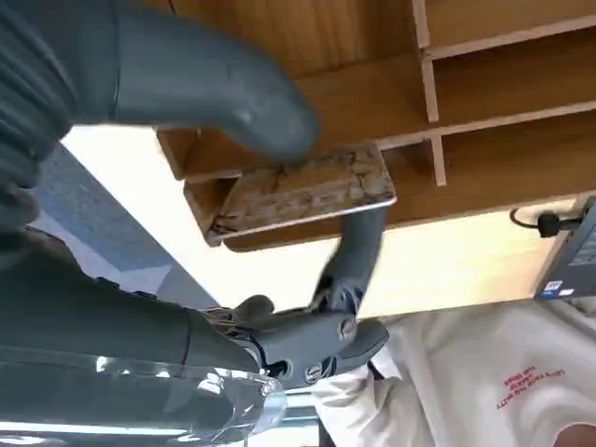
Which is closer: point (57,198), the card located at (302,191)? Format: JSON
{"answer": "card located at (302,191)"}

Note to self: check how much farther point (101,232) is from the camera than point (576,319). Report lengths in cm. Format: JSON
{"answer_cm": 103.5}

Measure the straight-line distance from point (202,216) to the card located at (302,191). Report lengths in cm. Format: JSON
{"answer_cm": 6.6}

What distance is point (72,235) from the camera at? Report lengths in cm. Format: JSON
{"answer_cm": 168.6}

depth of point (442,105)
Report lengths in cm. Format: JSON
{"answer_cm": 14.8}

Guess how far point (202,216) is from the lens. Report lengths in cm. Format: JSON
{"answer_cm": 17.7}

